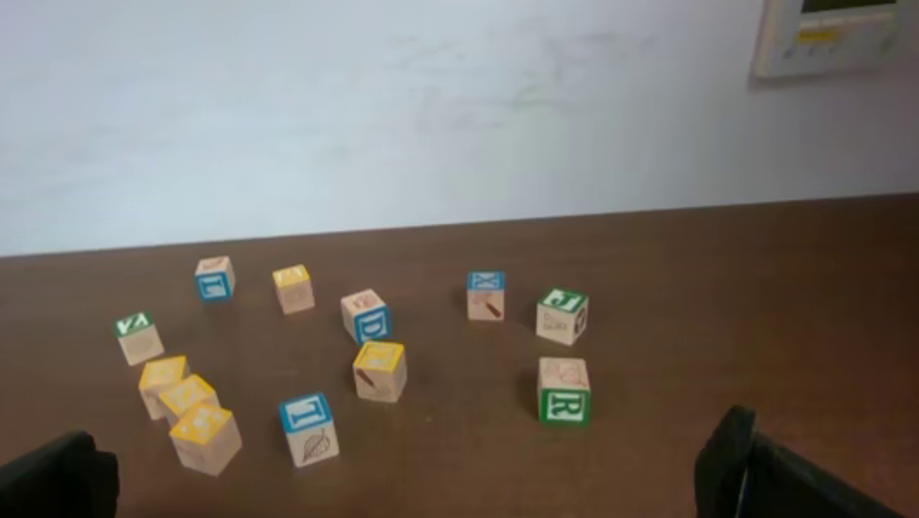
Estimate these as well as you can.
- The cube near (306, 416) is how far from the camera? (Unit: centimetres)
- ~36.5 centimetres
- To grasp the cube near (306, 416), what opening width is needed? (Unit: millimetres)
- ~29 millimetres
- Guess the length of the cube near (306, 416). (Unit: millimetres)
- ~42 millimetres
